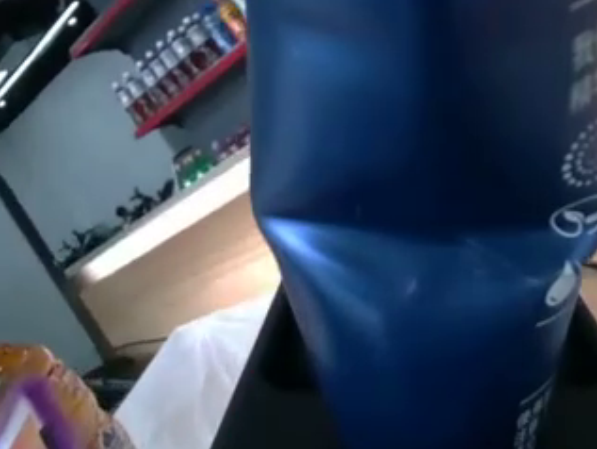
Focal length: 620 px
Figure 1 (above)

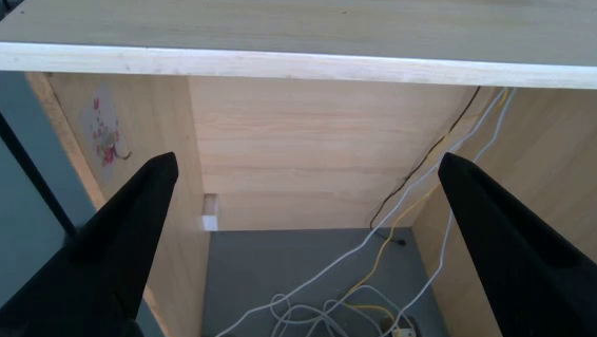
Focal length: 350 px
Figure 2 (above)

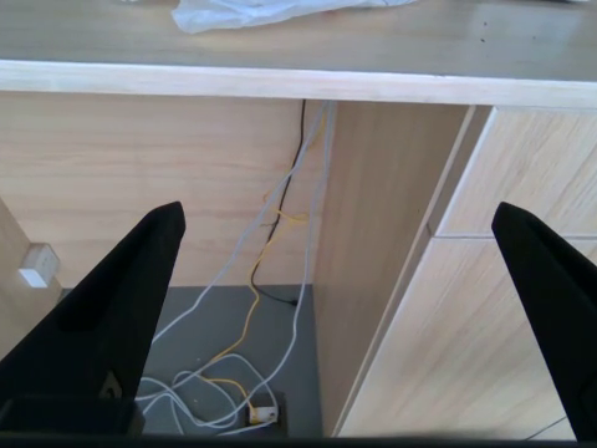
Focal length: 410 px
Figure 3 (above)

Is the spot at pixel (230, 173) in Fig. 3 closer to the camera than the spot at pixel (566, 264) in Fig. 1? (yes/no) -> No
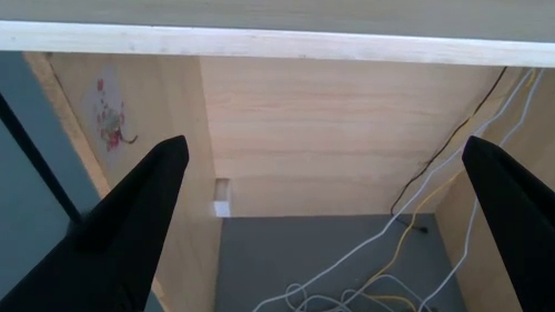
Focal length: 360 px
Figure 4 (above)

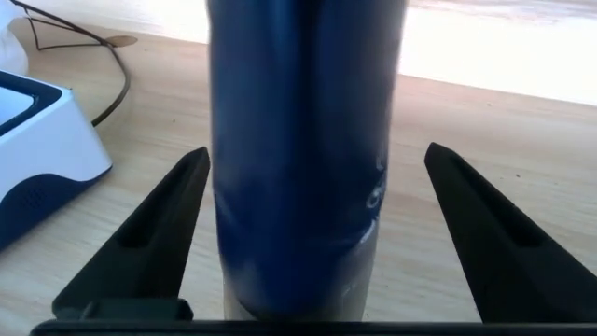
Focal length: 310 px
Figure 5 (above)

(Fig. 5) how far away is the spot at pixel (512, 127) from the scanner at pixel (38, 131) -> About 0.393 metres
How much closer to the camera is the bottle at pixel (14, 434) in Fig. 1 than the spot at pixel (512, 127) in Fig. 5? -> 0.061 metres
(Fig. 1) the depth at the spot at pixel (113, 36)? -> About 2.406 metres
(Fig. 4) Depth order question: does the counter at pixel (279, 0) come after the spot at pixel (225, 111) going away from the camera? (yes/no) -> No
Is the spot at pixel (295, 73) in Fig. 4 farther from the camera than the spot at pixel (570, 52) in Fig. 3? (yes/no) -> Yes
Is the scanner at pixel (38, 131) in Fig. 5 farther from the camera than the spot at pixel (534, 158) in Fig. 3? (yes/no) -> No
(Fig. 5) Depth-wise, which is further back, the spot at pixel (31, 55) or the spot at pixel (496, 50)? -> The spot at pixel (31, 55)
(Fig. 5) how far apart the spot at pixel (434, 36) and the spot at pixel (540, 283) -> About 0.351 metres
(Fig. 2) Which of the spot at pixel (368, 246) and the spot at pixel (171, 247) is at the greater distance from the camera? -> The spot at pixel (368, 246)
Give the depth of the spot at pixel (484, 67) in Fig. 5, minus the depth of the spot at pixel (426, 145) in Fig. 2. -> -0.625 metres
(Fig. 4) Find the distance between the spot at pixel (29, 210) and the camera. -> About 1.226 metres
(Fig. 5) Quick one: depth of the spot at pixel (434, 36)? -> About 0.353 metres
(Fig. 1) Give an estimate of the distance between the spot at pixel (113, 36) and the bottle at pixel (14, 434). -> About 2.359 metres
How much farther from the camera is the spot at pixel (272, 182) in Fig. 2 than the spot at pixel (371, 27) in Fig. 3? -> 0.749 metres
